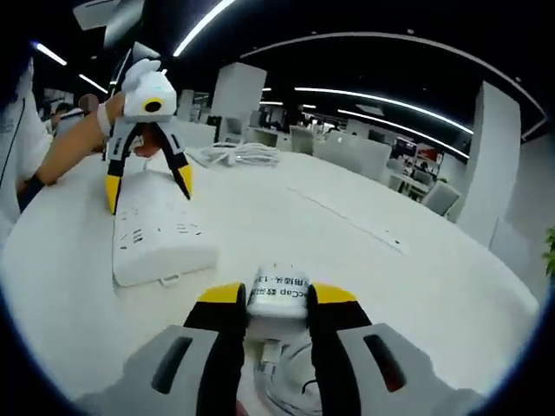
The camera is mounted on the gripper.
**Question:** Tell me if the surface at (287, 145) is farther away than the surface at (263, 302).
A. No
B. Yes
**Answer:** B

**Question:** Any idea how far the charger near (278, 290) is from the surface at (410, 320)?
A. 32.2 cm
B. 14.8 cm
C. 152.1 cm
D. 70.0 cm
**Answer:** B

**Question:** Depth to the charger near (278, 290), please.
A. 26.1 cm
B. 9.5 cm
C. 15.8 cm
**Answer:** B

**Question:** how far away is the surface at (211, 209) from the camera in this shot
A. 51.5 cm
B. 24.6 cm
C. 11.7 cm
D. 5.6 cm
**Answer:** B

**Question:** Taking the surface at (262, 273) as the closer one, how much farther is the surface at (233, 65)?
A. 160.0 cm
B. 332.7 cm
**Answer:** B

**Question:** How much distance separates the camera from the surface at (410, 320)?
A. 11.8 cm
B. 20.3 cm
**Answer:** A

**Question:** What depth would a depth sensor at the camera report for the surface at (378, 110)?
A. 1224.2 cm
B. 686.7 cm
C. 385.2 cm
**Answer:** C

